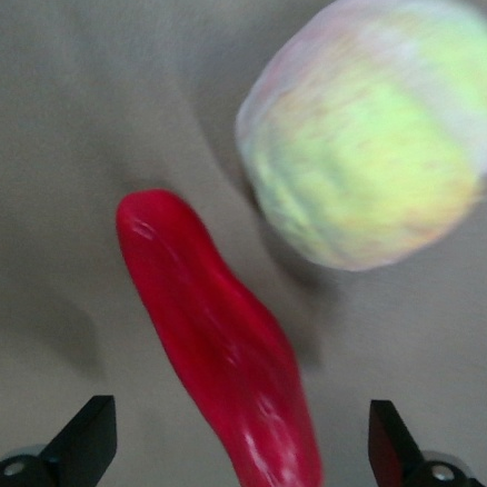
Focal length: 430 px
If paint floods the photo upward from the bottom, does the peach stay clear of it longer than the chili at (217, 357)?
yes

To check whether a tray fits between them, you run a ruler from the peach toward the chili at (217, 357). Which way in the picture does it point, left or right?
left

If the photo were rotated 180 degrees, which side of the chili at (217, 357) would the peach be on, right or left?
left

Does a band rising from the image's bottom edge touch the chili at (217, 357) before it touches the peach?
yes

